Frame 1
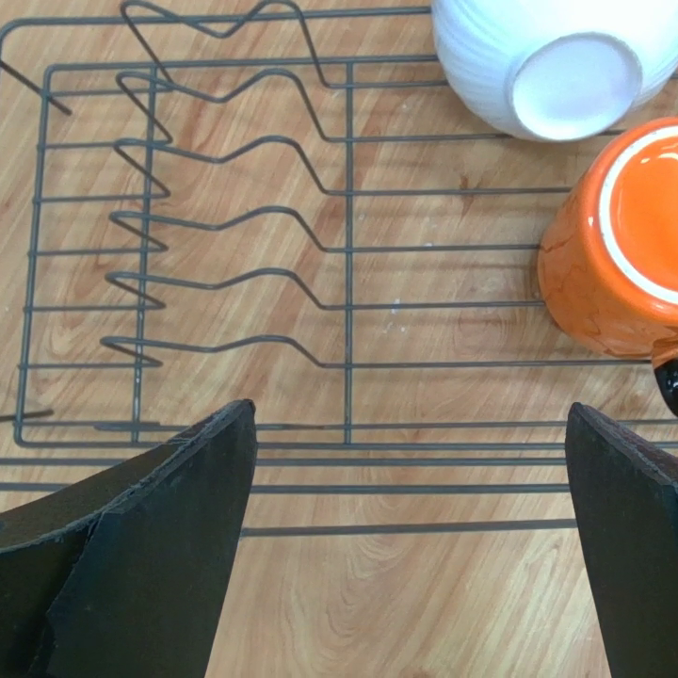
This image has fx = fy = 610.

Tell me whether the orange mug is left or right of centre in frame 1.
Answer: right
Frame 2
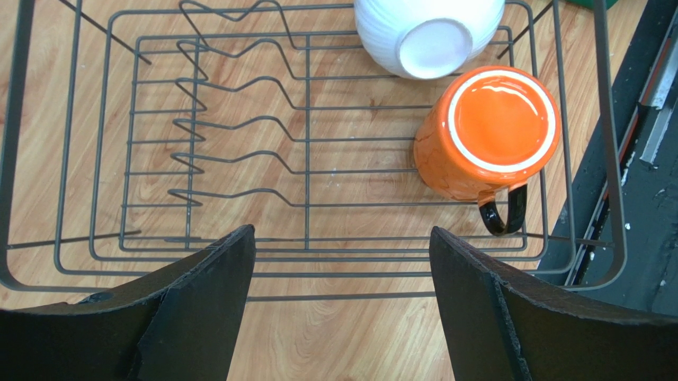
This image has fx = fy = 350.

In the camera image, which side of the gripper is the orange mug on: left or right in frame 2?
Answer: right
